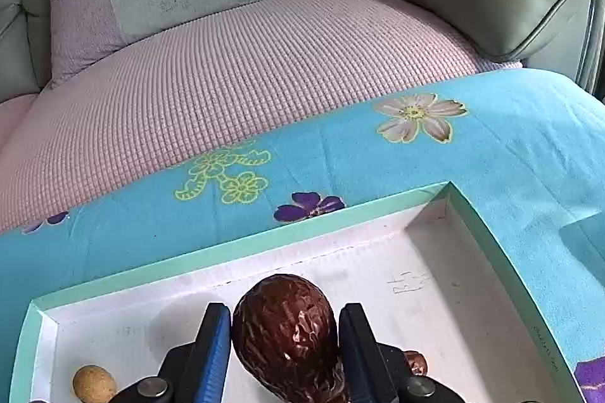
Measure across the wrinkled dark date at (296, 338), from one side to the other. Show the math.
True size ≈ 3.1 cm
Edges: (257, 378), (330, 305)
Size in the image = sqrt((330 - 257)^2 + (378 - 305)^2) = 103 px
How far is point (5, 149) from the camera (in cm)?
49.7
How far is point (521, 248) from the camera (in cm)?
20.3
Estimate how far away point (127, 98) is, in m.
0.446
